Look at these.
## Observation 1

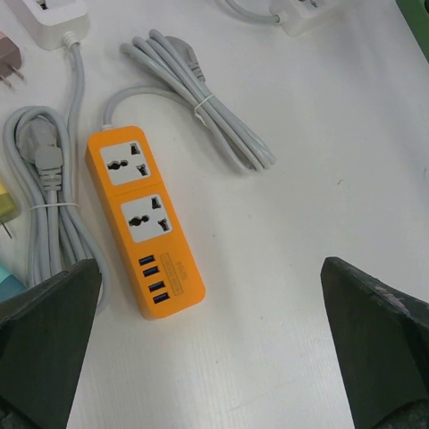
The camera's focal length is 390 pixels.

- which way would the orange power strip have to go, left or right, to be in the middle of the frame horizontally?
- right
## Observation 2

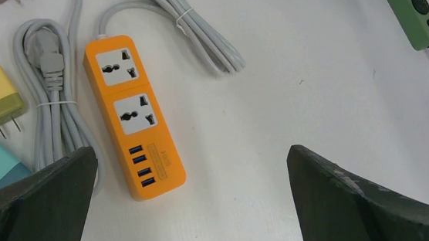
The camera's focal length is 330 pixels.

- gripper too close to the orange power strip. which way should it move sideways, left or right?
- right
